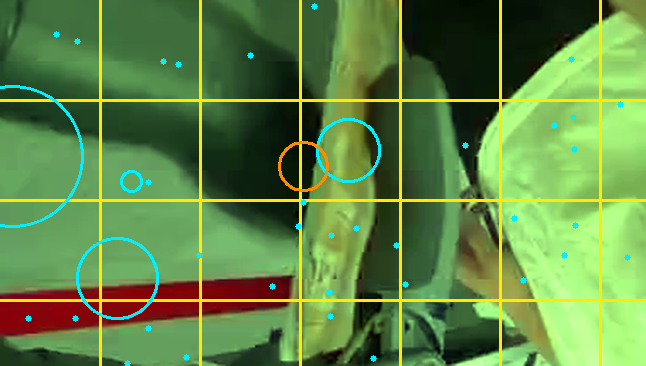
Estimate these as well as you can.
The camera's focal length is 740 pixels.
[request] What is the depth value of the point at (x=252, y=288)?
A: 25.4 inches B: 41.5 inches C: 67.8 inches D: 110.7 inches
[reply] B
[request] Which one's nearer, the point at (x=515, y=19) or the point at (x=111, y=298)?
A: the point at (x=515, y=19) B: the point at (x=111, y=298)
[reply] A
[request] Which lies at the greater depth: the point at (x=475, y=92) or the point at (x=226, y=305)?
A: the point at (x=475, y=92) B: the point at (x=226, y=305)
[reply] B
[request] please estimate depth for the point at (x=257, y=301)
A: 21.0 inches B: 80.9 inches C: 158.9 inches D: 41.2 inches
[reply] D
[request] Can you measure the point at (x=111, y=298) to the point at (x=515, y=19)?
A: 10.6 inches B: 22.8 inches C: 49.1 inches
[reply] B
